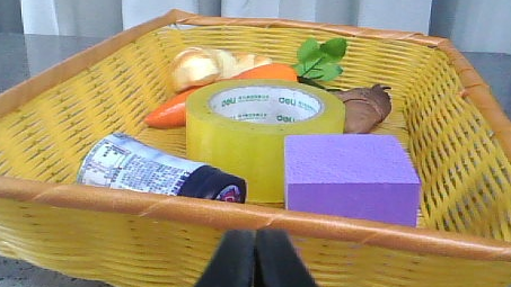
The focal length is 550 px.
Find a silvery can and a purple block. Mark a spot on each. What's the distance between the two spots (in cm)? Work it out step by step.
Silvery can: at (158, 173), depth ≈ 28.0 cm
Purple block: at (350, 176), depth ≈ 25.8 cm
Offset in the image plane ≈ 9.3 cm
Depth offset = 28.0 - 25.8 = 2.2 cm
Distance = sqrt(offset in the image plane^2 + depth offset^2) = sqrt(9.3^2 + 2.2^2) = 9.6 cm
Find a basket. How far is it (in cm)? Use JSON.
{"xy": [156, 244], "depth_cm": 23.6}
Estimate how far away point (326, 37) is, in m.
0.555
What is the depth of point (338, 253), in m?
0.220
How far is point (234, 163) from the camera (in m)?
0.339
